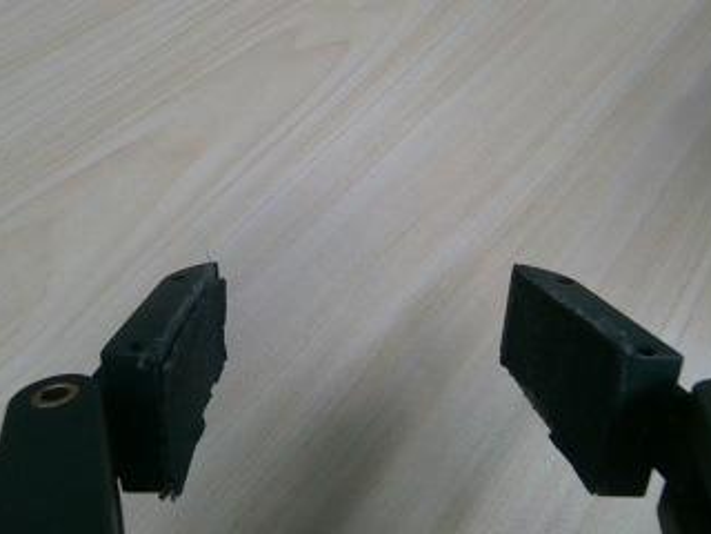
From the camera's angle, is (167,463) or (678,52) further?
(678,52)

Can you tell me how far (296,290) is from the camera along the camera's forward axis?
0.491 feet

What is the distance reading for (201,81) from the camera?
184mm

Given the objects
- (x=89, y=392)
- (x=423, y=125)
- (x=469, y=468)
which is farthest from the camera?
(x=423, y=125)

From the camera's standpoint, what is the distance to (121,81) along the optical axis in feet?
0.59

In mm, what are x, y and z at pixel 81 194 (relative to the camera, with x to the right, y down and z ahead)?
(-94, -25, 158)

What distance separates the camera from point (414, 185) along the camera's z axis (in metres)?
0.17

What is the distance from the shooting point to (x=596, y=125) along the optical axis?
0.19 m

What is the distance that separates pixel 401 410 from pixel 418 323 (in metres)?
0.03

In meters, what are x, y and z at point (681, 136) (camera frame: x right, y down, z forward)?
(0.123, -0.049, 0.190)

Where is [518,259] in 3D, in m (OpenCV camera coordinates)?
(0.053, -0.003, 0.161)

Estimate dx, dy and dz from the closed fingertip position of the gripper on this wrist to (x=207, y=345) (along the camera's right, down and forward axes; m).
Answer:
(-0.030, 0.007, -0.024)

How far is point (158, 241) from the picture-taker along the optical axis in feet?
0.50

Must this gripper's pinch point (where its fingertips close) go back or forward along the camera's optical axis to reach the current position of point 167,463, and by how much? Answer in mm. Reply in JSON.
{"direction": "back", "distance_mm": 45}

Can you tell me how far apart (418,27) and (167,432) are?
19.4 centimetres

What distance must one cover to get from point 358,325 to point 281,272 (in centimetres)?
3.0

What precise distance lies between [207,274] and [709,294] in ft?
0.52

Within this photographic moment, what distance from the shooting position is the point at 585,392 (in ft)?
0.26

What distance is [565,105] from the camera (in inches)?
7.59

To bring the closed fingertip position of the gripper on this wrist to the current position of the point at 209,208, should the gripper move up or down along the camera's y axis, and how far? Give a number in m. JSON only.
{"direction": "up", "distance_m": 0.027}

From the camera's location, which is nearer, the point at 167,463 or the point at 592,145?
the point at 167,463

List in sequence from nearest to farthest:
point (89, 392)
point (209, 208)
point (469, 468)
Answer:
point (89, 392), point (469, 468), point (209, 208)

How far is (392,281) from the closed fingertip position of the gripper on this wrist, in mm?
41

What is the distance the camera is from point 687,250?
0.17 meters

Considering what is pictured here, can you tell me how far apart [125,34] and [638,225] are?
0.686 ft

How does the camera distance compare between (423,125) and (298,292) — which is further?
(423,125)

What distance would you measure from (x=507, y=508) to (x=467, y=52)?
169 millimetres
